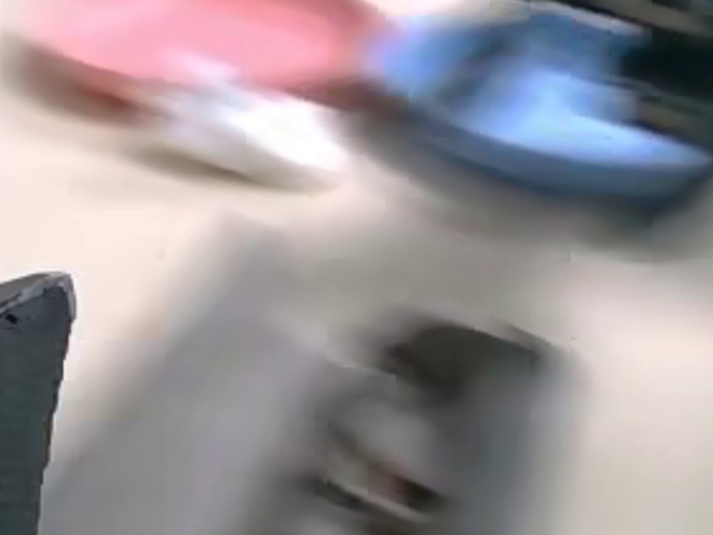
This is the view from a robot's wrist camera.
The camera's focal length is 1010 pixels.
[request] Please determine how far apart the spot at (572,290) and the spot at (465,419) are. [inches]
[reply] about 4.8 in
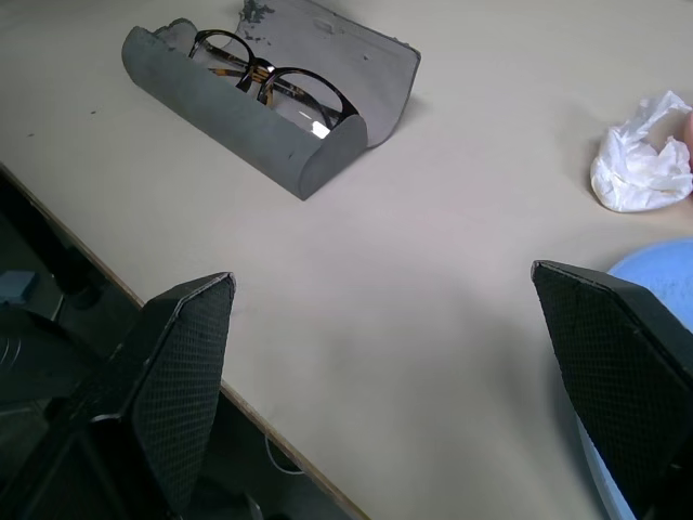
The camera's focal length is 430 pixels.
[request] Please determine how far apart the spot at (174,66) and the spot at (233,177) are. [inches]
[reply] about 3.0 in
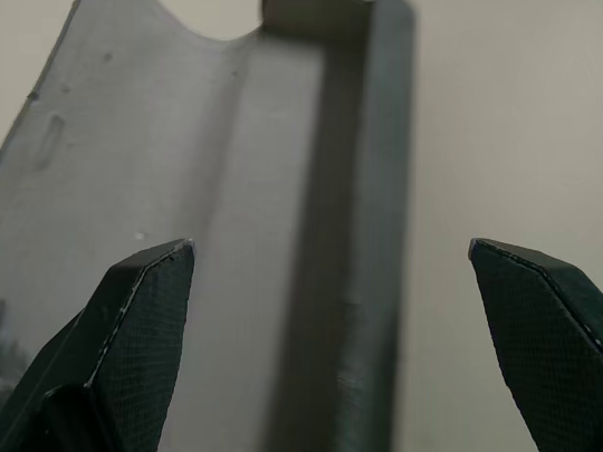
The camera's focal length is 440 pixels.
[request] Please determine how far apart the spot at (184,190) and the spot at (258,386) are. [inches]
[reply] about 2.6 in
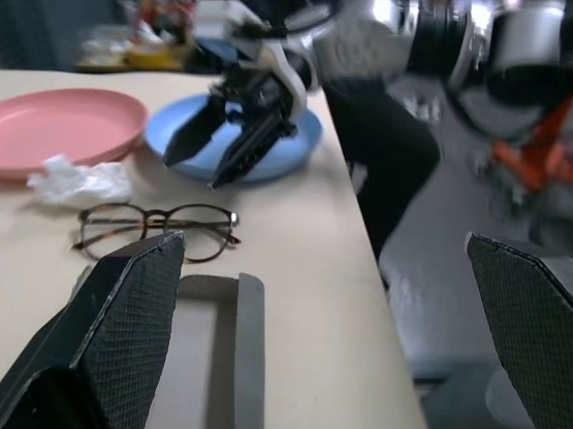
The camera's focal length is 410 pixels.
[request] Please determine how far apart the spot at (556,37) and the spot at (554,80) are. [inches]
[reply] about 1.3 in
